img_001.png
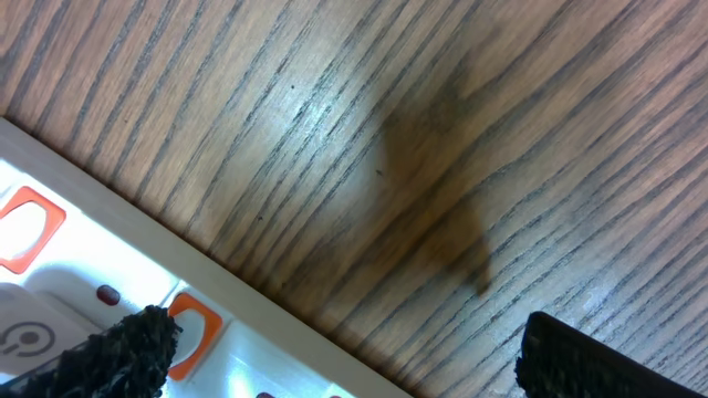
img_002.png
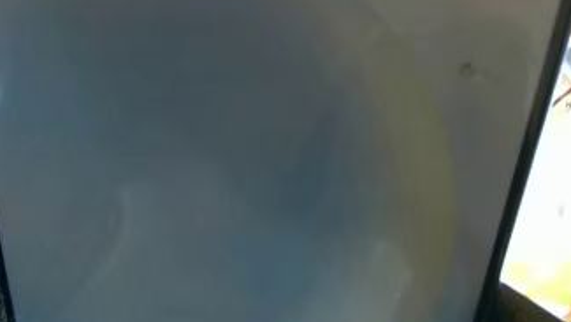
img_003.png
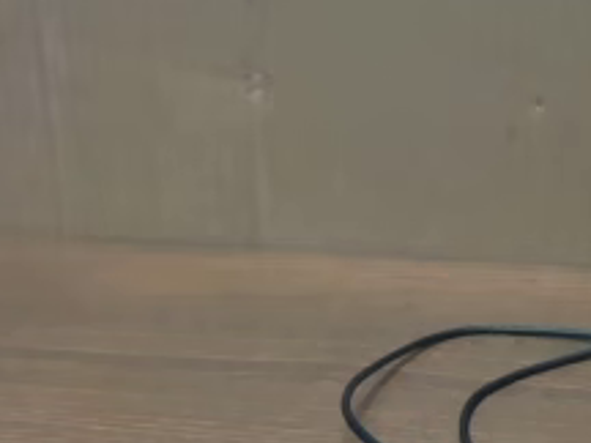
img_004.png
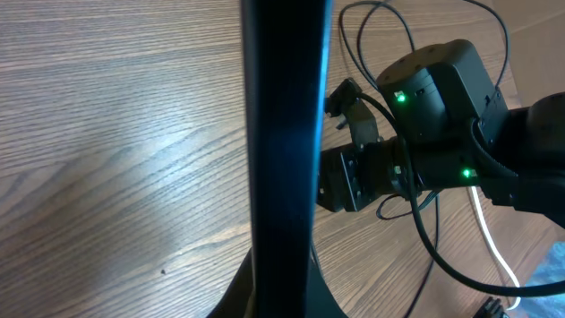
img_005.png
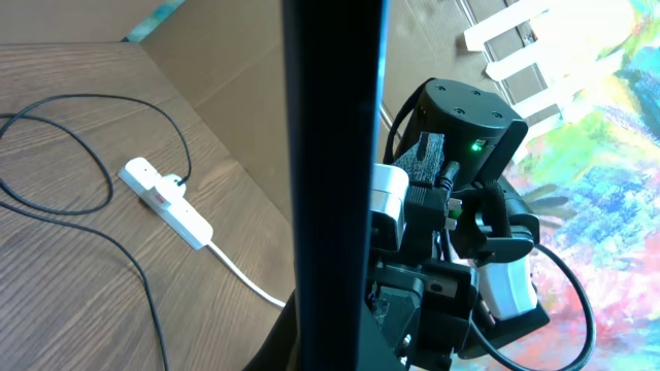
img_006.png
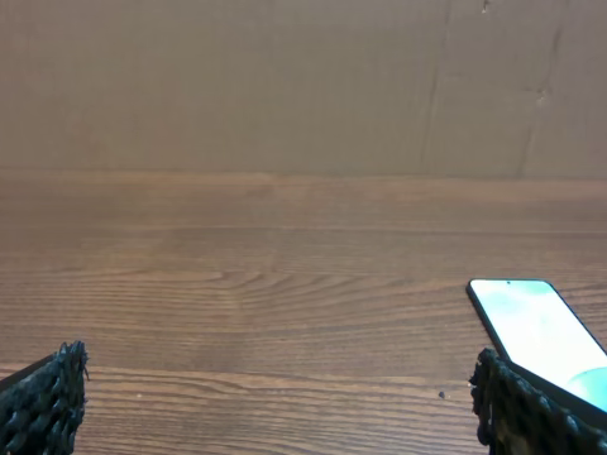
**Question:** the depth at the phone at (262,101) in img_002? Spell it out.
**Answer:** Eight centimetres.

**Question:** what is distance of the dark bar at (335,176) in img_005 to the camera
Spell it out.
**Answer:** Five centimetres.

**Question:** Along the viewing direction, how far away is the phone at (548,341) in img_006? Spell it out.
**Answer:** Thirty-two centimetres.

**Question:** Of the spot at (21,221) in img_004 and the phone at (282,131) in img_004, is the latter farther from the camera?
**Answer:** No.

